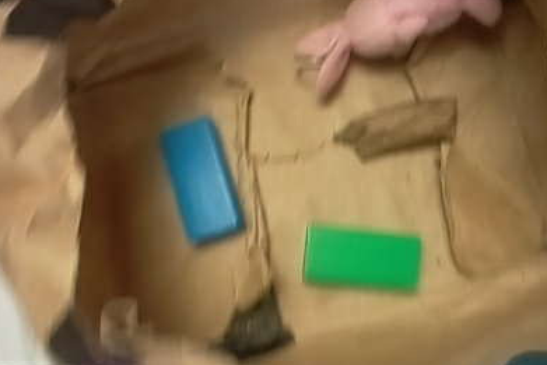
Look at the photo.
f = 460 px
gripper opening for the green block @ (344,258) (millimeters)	29
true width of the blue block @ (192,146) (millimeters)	30
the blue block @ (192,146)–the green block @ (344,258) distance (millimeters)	100
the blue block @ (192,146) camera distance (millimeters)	244
